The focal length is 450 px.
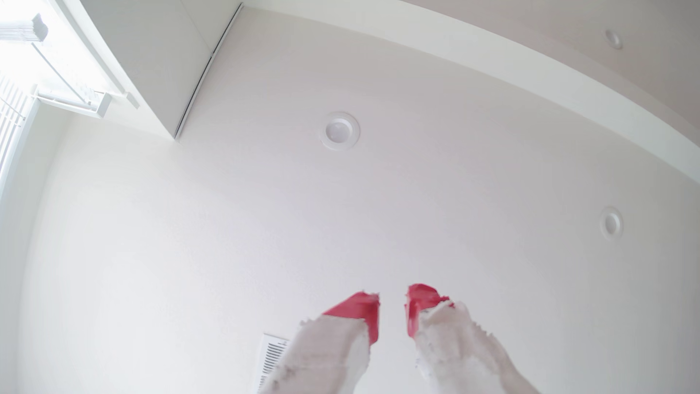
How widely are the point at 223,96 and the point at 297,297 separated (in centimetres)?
44.7

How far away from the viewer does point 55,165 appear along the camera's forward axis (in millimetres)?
846

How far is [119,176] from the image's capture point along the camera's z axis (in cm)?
85.1

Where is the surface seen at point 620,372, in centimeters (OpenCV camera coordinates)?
(59.3, 39.1, 82.2)

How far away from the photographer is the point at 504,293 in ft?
2.77

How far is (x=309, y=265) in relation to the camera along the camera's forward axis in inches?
32.94

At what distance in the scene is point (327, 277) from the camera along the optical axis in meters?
0.83

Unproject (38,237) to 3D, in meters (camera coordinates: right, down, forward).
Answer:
(-0.818, 0.078, 0.812)

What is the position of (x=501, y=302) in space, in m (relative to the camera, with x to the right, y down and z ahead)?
(0.265, 0.192, 0.842)

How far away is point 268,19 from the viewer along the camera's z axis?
3.078ft

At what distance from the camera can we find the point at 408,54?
937mm

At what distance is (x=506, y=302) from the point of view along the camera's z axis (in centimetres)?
84.2

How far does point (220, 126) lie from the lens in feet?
2.89
